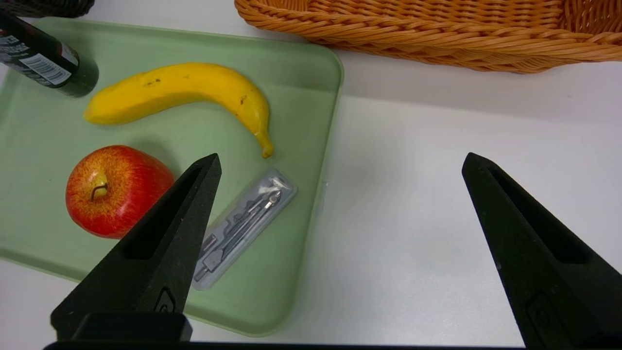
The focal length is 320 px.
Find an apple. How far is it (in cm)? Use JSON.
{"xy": [119, 180], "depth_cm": 24.5}
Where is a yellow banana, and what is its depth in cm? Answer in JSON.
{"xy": [184, 83], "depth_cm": 29.0}
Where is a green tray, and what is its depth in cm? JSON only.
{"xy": [48, 137], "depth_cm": 34.7}
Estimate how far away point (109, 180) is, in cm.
24.8
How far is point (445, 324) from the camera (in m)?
0.251
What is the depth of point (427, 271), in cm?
26.1
